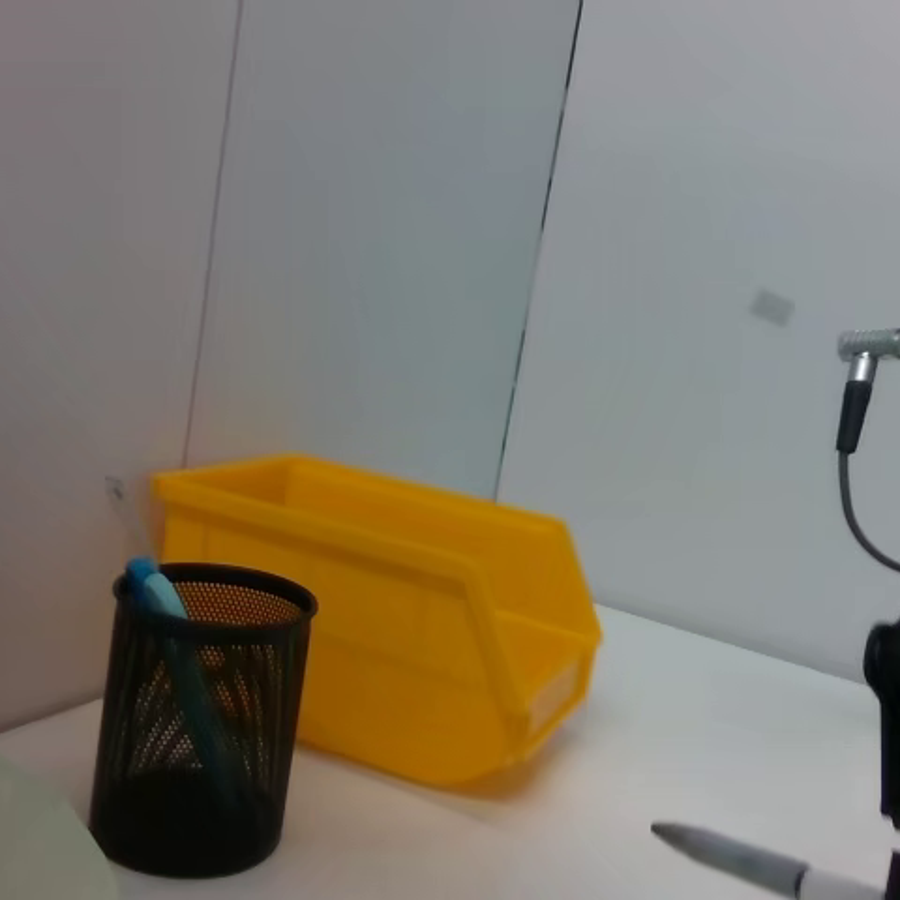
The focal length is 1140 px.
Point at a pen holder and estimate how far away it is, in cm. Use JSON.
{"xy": [205, 689], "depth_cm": 43.7}
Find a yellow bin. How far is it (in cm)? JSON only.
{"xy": [454, 629], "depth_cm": 53.4}
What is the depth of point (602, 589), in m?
0.956
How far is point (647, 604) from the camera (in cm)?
94.1
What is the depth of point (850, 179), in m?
0.848
